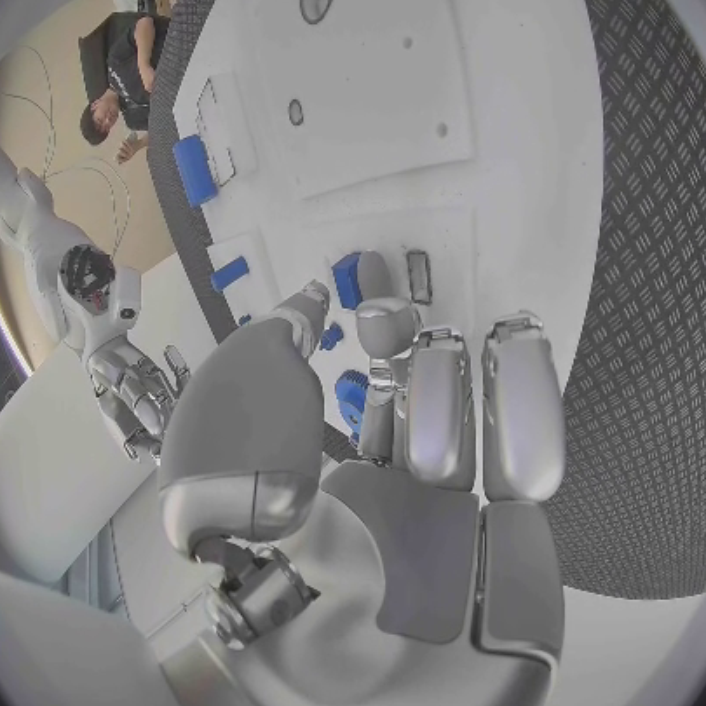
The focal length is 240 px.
<question>Which is more close to camera, pixel 302,189 or pixel 157,234?</question>
<answer>pixel 302,189</answer>
<question>What depth would a depth sensor at the camera report for pixel 279,185 in centimeters?</question>
<answer>13.7 cm</answer>
<question>Compare the depth of pixel 288,255 and pixel 516,180; which is closer to the camera?</question>
<answer>pixel 516,180</answer>
<question>Is pixel 248,251 more remote from the camera than pixel 321,258? Return a boolean.</question>
<answer>true</answer>
<question>Estimate the real-world distance between pixel 157,234 and pixel 279,185. Answer in centimeters.</question>
<answer>165.5 cm</answer>
